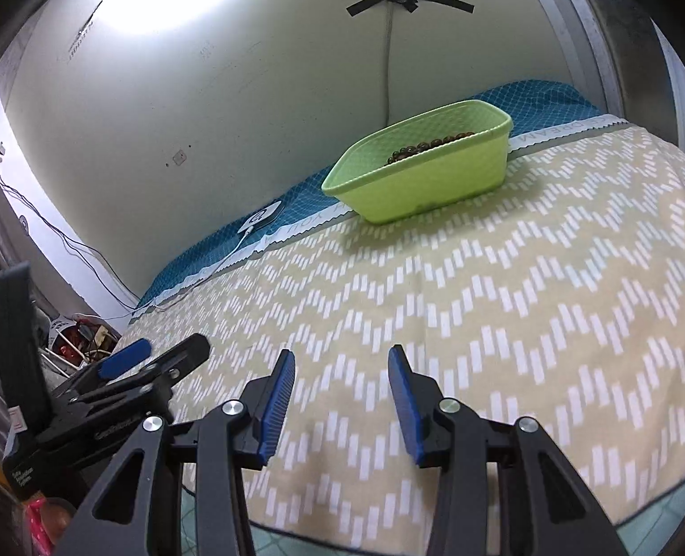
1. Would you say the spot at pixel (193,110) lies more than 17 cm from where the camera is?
yes
